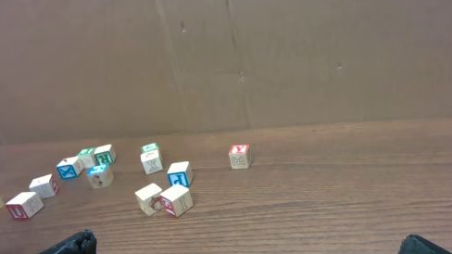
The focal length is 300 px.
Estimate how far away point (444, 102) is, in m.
0.564
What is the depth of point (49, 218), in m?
0.463
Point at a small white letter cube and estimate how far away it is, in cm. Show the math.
Position in the image: (148, 195)
Edges: (145, 187), (157, 210)
Apparent size = √((157 − 145)² + (210 − 187)²) = 26 px
Physical size ≈ 3.7 cm
Distance from the camera = focal length × physical size ÷ apparent size = 300 × 3.7 ÷ 26 = 42.7 cm
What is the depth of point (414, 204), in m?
0.367
